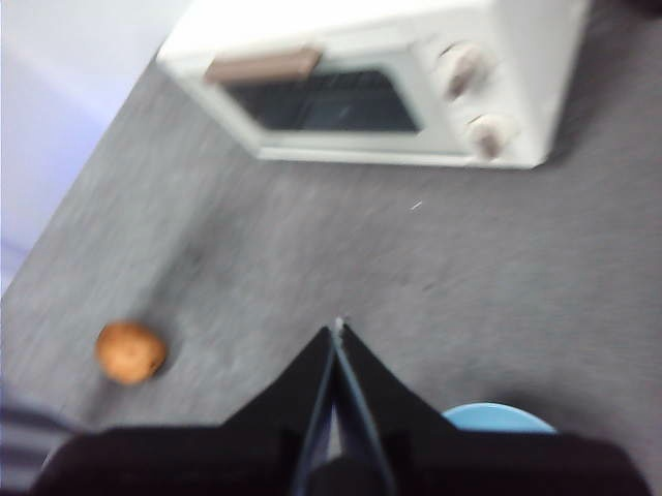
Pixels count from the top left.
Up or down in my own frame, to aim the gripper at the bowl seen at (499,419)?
Go down.

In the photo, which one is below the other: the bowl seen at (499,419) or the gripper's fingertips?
The bowl seen at (499,419) appears below the gripper's fingertips in the photo.

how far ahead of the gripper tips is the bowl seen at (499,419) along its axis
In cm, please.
14.4 cm or so.

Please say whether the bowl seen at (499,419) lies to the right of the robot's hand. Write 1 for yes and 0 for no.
1

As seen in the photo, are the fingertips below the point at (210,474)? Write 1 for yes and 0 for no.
0.

